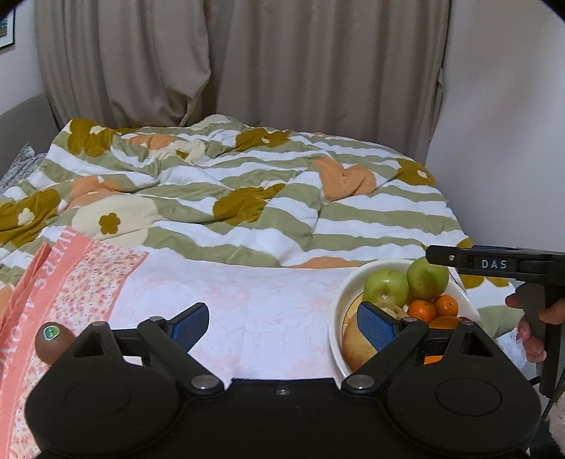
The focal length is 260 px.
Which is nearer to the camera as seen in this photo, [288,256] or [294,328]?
[294,328]

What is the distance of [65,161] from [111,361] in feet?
3.707

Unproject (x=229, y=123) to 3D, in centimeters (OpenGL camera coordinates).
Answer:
(-25.0, 56.1, -110.3)

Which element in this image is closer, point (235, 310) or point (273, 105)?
point (235, 310)

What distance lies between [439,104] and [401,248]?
2.978ft

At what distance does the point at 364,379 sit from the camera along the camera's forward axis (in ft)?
0.205

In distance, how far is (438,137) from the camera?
104.2 cm

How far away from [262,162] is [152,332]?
2.844ft

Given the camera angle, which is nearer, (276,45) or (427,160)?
(276,45)

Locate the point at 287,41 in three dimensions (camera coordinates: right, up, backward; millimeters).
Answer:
(17, 942, -944)

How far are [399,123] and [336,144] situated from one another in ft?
1.494

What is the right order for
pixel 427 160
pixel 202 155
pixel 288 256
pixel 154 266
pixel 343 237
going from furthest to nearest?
1. pixel 427 160
2. pixel 202 155
3. pixel 343 237
4. pixel 288 256
5. pixel 154 266

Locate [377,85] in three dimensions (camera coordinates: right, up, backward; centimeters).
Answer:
(47.1, 80.5, -108.3)

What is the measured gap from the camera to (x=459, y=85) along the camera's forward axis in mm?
798

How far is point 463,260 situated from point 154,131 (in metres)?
1.315

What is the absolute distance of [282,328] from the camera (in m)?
0.278

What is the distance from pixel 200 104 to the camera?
3.641 ft

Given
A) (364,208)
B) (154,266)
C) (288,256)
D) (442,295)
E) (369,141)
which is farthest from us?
(369,141)

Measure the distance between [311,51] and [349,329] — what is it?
1.230 m

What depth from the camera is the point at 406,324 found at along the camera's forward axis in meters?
0.100

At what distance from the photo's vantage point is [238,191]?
0.745 metres

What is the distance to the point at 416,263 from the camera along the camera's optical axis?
0.912 feet

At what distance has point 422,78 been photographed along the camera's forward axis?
979mm
